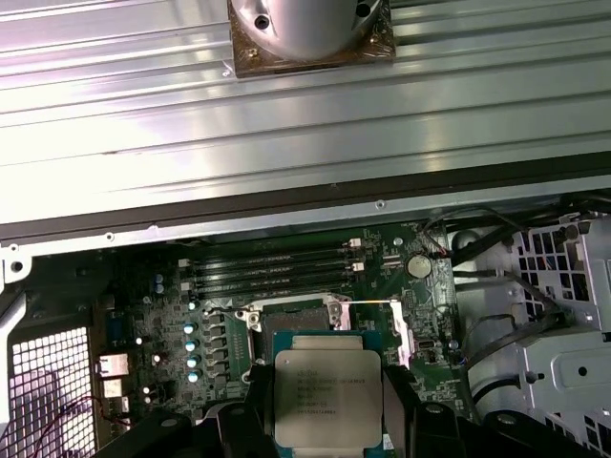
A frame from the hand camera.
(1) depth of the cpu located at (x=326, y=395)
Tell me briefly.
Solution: Depth: 6 in.
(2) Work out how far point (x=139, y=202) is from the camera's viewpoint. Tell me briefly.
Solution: Somewhere near 15 in.
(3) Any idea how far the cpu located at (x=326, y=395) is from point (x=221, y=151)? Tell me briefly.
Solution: Roughly 11 in.
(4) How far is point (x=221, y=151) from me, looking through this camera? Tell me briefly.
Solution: It's roughly 15 in from the lens.
